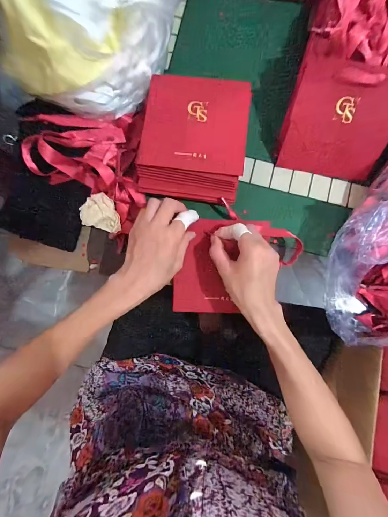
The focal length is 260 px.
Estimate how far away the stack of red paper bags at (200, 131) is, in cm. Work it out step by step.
Edges: (199, 77), (186, 199)
Actual size ≈ 17.8 cm
Size in pixels = √((199 - 186)² + (199 - 77)²) = 123 px
Depth = focal length · actual size / size in pixels = 260 · 17.8 / 123 = 37.6 cm
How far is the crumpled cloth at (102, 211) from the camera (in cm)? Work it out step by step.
Edges: (79, 215), (119, 215)
Actual size ≈ 6.0 cm
Size in pixels = 119 - 79 = 40 px
Depth = focal length · actual size / size in pixels = 260 · 6.0 / 40 = 39.0 cm
